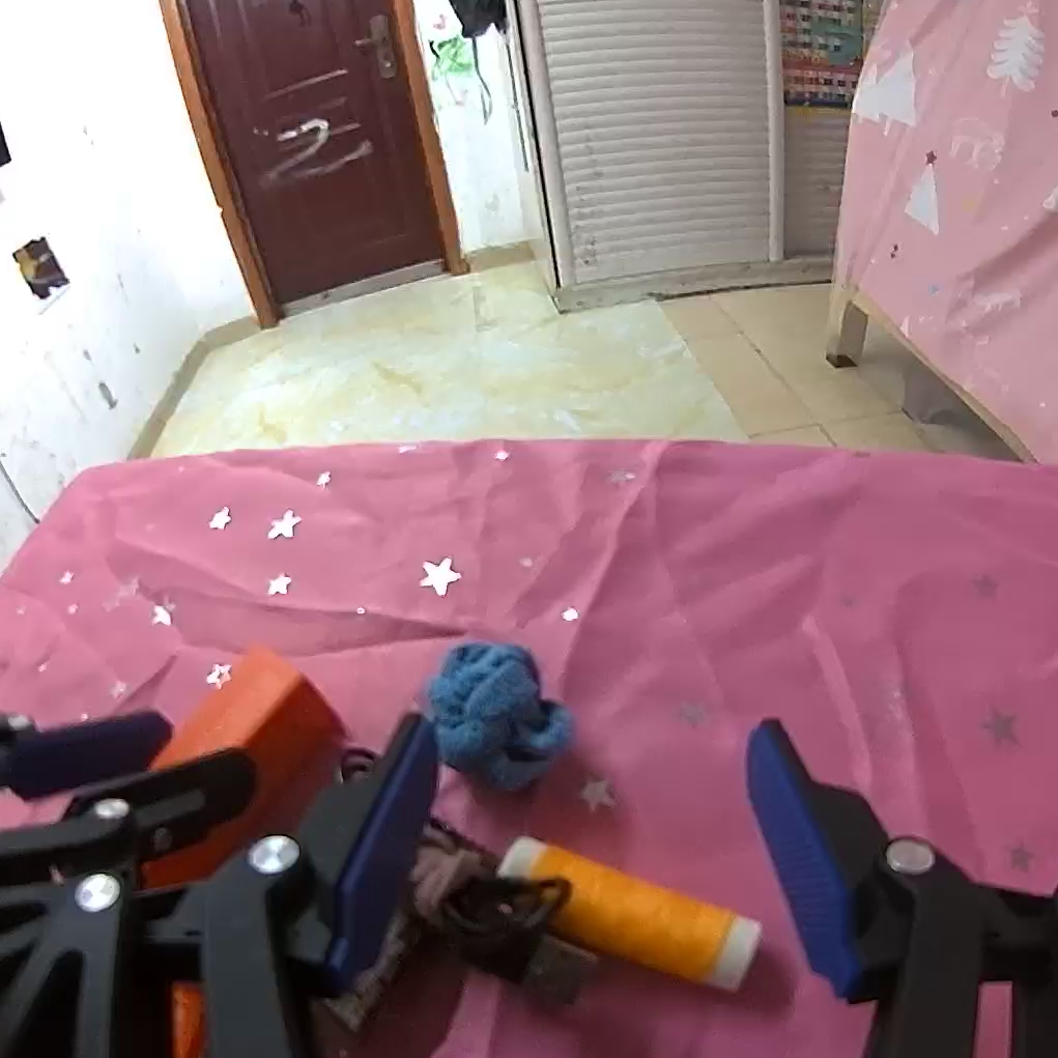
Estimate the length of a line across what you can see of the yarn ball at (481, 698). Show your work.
Actual size: about 3.9 cm
Edges: (451, 649), (533, 782)
Size in the image = sqrt((533 - 451)^2 + (782 - 649)^2) = 156 px
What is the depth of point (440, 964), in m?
0.126
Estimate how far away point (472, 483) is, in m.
0.235
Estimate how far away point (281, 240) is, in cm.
207.9
